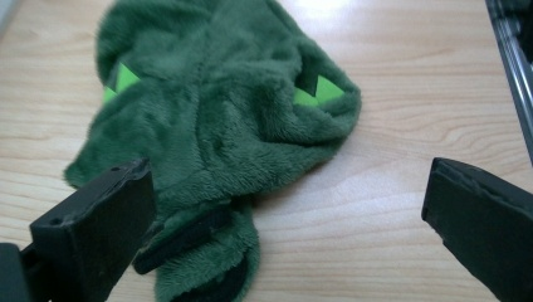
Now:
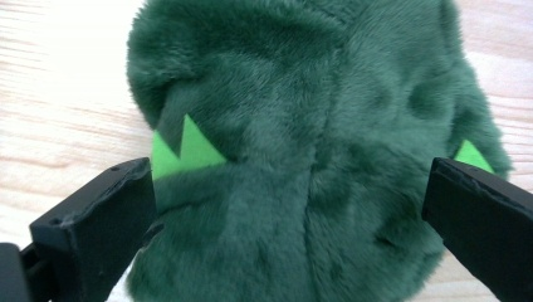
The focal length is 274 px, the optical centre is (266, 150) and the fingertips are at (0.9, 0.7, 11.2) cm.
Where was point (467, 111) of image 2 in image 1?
[310, 56]
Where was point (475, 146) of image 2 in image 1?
[326, 77]
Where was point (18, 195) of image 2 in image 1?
[10, 162]
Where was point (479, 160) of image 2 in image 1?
[331, 85]
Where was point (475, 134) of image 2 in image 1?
[322, 69]
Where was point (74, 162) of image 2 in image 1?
[55, 135]
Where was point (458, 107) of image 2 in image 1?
[303, 54]
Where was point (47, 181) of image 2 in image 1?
[33, 150]
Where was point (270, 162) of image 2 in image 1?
[168, 77]
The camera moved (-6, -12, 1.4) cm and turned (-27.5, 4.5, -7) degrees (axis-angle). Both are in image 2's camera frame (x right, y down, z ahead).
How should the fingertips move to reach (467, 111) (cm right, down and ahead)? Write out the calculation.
Same point in image 1: (310, 56)
Lens distortion: small
Corrected for the turn = (310, 56) rotated by (27.5, -4.5, 7) degrees = (324, -126)
Shift in y = -126 − 111 = -237 px
Pixels from centre = -126 − 150 = -276 px
Depth = (focal length × move down − pixels from centre × move ahead) / shift = (274 × (-12) − (-276) × 1.4) / (-237) = (-3288 − (-386.4)) / (-237) = -2901.6 / (-237) = 12.2 cm
Right of the camera = (x − centre x) × depth / focal length = (467 − 266) × 12.2 / 274 = 8.9 cm
Down from the camera = (y − centre y) × depth / focal length = (111 − 150) × 12.2 / 274 = -1.7 cm
Offset = (right, down, depth) − fingertips = (8.9, -1.7, 12.2) − (0.9, 0.7, 11.2) = (8.0, -2.4, 1.0) cm
Would closing now pinch that exact spot? no
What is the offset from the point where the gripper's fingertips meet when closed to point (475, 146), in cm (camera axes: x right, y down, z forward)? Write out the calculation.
Same point in image 1: (326, 77)
Lens distortion: small
Corrected for the turn = (326, 77) rotated by (27.5, -4.5, 7) degrees = (338, -86)
Shift in y = -86 − 146 = -232 px
Pixels from centre = -86 − 150 = -236 px
Depth = (focal length × move down − pixels from centre × move ahead) / shift = (274 × (-12) − (-236) × 1.4) / (-232) = (-3288 − (-330.4)) / (-232) = -2957.6 / (-232) = 12.7 cm
Right of the camera = (x − centre x) × depth / focal length = (475 − 266) × 12.7 / 274 = 9.7 cm
Down from the camera = (y − centre y) × depth / focal length = (146 − 150) × 12.7 / 274 = -0.2 cm
Offset = (right, down, depth) − fingertips = (9.7, -0.2, 12.7) − (0.9, 0.7, 11.2) = (8.8, -0.9, 1.5) cm
Would closing now pinch that exact spot? no
